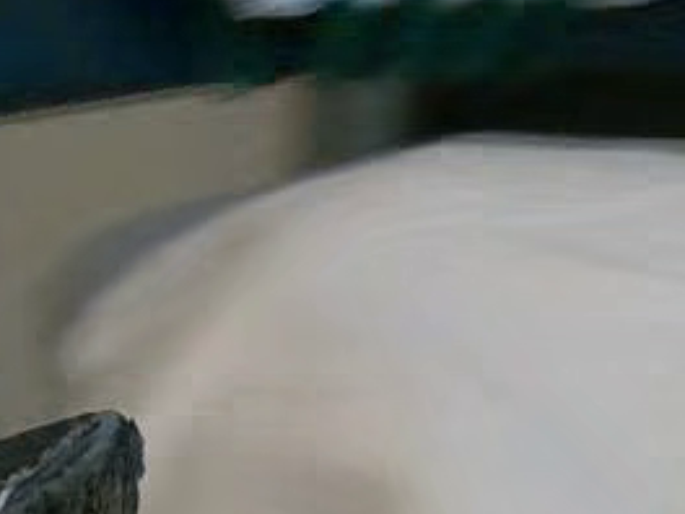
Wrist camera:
**Question:** If I drew a straight line from the spot at [107, 336] to the spot at [224, 318], how long would it be? (in centimeters) Answer in JSON.
**Answer:** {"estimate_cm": 11.2}

**Question:** If I drew a straight line from the spot at [377, 362] to the spot at [42, 107], how long would it be? (in centimeters) Answer in JSON.
**Answer:** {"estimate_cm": 18.5}

**Question:** If I drew a straight line from the spot at [662, 14] to the spot at [351, 6], how long would it be? (in centimeters) Answer in JSON.
**Answer:** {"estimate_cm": 13.3}

**Question:** Of the two, the spot at [224, 318] and the spot at [42, 107], which one is farther back? Answer in JSON.
**Answer:** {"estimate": "spot at [42, 107]"}

**Question:** Is the spot at [662, 14] nearer the camera than the spot at [377, 362] is? Answer in JSON.
**Answer:** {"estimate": false}

**Question:** What's the depth of the spot at [107, 336] in this frame? (in centimeters) Answer in JSON.
**Answer:** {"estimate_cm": 36.4}

**Question:** Does the gap between the lens and the spot at [351, 6] exceed 20 cm? Answer in JSON.
**Answer:** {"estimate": true}

**Question:** The spot at [42, 105] — depth? (in centimeters) Answer in JSON.
**Answer:** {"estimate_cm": 35.2}

